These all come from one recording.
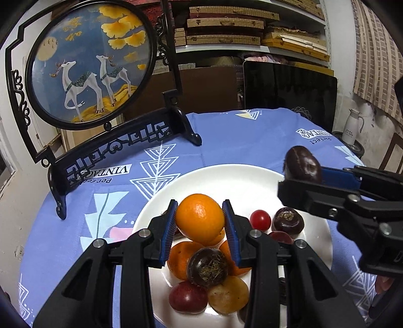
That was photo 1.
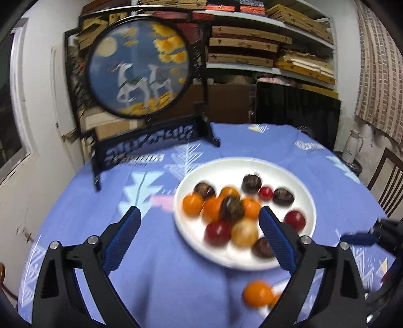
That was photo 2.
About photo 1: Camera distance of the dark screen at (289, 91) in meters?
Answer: ~0.899 meters
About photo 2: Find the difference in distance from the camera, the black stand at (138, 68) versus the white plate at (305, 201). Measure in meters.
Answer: ~0.081 meters
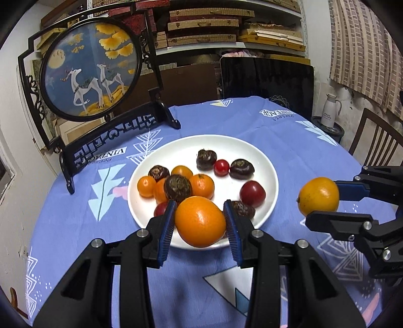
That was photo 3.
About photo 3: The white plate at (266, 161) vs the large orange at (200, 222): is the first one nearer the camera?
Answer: nope
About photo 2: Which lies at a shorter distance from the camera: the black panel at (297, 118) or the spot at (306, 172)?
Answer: the spot at (306, 172)
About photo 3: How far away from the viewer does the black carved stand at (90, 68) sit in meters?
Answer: ~0.269 meters
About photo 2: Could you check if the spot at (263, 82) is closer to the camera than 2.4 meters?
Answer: yep
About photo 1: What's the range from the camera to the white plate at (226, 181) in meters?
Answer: ~0.251 meters
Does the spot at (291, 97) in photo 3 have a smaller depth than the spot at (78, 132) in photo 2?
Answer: nope
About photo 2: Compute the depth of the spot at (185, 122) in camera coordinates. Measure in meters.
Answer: ~0.472 meters
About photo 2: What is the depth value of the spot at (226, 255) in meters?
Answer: ~0.188 meters
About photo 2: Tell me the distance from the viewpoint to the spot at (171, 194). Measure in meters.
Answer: ~0.311 meters
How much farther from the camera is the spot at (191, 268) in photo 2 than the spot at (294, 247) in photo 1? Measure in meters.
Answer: 0.121 meters
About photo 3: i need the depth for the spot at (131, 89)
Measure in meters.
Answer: ~0.380 meters
